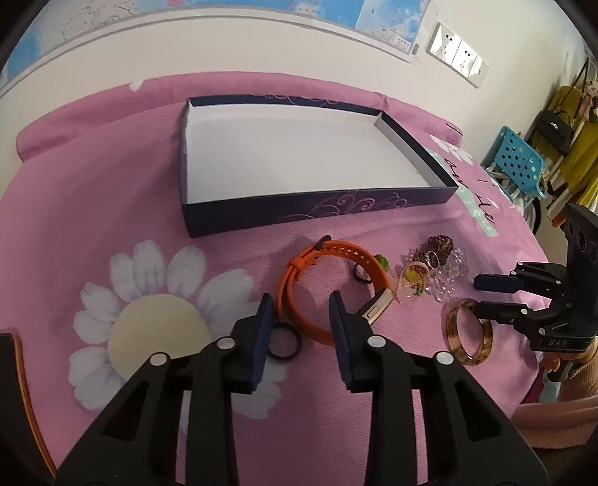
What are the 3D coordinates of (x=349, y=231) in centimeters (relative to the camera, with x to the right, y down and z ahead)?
(3.9, -0.8, 18.2)

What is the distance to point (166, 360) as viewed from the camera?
6.3cm

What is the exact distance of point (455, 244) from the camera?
21.2cm

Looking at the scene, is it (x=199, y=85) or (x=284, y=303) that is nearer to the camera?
(x=284, y=303)

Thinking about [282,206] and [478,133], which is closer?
[282,206]

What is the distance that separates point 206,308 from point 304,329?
0.057 m

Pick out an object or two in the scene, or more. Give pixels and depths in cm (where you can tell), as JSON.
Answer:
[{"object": "orange-strapped watch", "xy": [299, 269], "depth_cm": 14.2}, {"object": "blue stool", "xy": [519, 160]}, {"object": "gold case", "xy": [378, 312]}, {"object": "black ring", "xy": [284, 340]}]

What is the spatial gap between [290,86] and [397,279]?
1.037 feet

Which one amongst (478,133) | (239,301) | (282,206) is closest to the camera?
(239,301)

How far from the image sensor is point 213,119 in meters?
0.232

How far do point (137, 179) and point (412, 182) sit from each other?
30.2cm

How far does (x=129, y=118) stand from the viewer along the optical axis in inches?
7.69

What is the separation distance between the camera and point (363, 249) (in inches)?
5.95

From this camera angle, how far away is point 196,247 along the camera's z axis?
0.141 m

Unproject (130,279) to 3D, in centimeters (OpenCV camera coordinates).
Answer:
(-10.8, 2.4, 11.4)

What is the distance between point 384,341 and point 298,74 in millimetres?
388

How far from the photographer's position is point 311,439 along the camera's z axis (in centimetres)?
8.8

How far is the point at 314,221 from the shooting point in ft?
0.587
